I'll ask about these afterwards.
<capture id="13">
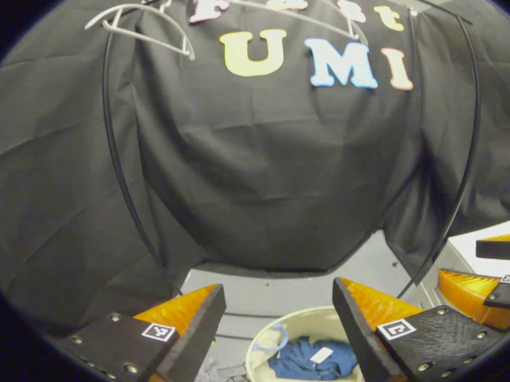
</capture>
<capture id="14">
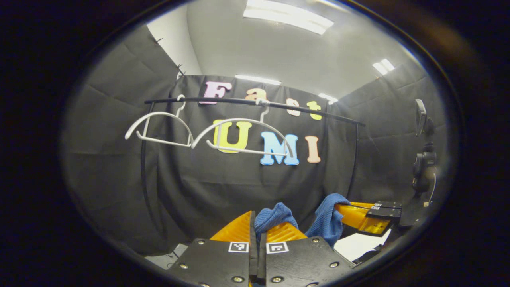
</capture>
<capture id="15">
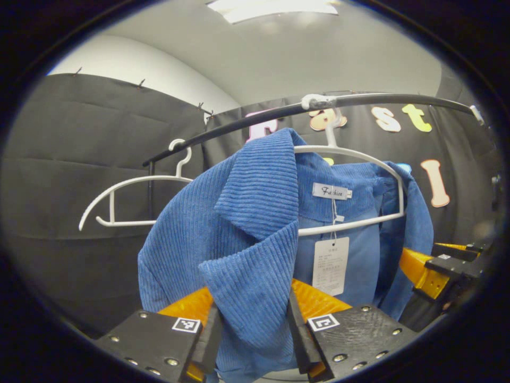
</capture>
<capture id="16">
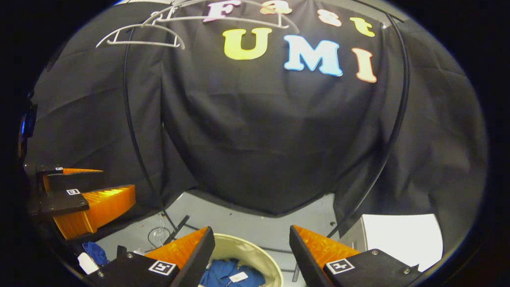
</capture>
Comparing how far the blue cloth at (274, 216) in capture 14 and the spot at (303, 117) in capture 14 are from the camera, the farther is the spot at (303, 117) in capture 14.
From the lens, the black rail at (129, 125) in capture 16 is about 485 mm away.
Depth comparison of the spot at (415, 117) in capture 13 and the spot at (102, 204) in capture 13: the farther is the spot at (415, 117) in capture 13.
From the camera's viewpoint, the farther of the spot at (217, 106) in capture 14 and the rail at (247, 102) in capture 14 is the spot at (217, 106) in capture 14.
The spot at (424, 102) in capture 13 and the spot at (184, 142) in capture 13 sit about 1351 mm from each other.
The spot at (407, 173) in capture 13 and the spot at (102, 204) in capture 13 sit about 1609 mm from each other.
